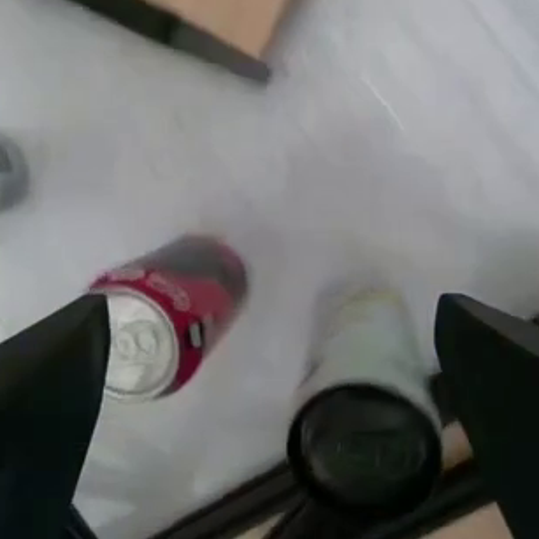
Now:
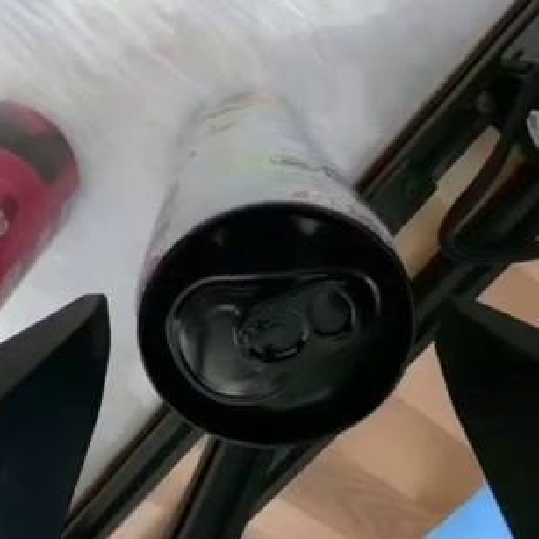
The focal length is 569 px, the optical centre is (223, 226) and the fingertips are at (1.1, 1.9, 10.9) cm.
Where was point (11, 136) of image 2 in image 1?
[221, 270]
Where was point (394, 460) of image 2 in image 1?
out of view
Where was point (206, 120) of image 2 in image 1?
[349, 303]
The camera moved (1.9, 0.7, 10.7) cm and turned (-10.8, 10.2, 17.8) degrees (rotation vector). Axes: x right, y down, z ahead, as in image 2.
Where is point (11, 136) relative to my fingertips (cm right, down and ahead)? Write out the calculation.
Same point in image 1: (221, 270)
Lens distortion: small
Without the rotation = (221, 270) rotated by (10.8, -10.2, -17.8) degrees = (117, 178)
Shift in x = 117 - 11 = 106 px
Pixels from centre = 117 - 223 = -106 px
Depth = (focal length × move right - pixels from centre × move ahead) / shift = (569 × 1.9 - (-106) × 10.7) / 106 = (1081.1 - (-1134.2)) / 106 = 2215.3 / 106 = 20.9 cm
Right of the camera = (x - centre x) × depth / focal length = (11 - 223) × 20.9 / 569 = -7.8 cm
Down from the camera = (y - centre y) × depth / focal length = (136 - 226) × 20.9 / 569 = -3.3 cm
From the fingertips = (right, down, depth) - fingertips = (-7.8, -3.3, 20.9) - (1.1, 1.9, 10.9) = (-8.9, -5.2, 10.0) cm
Would closing now pinch that exact spot? no
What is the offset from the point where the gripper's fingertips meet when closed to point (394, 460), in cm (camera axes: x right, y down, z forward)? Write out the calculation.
Same point in image 1: out of view, so can't triangulate
Estimated depth ≈ 31.6 cm
Right of the camera = (x - centre x) × depth / focal length = (394 - 223) × 31.6 / 569 = 9.5 cm
Down from the camera = (y - centre y) × depth / focal length = (460 - 226) × 31.6 / 569 = 13.0 cm
From the fingertips = (right, down, depth) - fingertips = (9.5, 13.0, 31.6) - (1.1, 1.9, 10.9) = (8.4, 11.1, 20.7) cm
Would closing now pinch that exact spot? no
